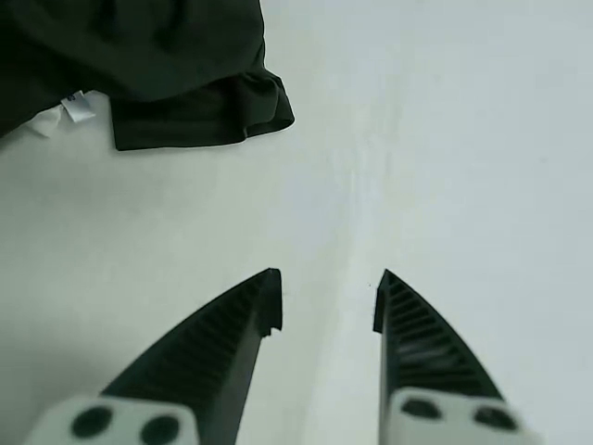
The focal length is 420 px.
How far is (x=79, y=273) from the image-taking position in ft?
0.749

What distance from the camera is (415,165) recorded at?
285 mm

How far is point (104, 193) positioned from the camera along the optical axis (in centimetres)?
23.6

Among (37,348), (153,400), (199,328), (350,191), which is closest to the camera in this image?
(153,400)

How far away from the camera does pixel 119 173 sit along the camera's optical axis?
239 millimetres

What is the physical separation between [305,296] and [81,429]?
0.190m

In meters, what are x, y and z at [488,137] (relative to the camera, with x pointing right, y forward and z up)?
(0.131, 0.301, 0.061)

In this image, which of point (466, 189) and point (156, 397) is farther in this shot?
point (466, 189)

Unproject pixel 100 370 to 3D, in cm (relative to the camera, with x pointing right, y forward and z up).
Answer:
(-11.0, 22.5, -7.9)

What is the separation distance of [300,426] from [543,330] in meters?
0.183

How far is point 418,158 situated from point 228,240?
0.458 feet

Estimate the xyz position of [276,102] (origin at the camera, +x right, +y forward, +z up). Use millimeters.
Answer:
(-17, 248, 72)

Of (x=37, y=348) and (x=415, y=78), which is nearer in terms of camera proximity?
(x=37, y=348)

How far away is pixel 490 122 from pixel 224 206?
7.86 inches

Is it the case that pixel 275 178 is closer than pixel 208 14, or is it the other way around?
pixel 208 14

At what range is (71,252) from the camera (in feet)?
0.749

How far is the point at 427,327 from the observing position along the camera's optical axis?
103 millimetres

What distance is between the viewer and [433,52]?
297 millimetres

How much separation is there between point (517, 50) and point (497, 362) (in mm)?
229

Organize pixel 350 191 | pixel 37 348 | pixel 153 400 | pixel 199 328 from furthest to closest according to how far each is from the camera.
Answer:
pixel 350 191 → pixel 37 348 → pixel 199 328 → pixel 153 400

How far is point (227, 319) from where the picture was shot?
10.8 centimetres

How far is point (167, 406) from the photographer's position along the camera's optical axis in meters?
0.078

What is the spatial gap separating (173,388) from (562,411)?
30.9cm
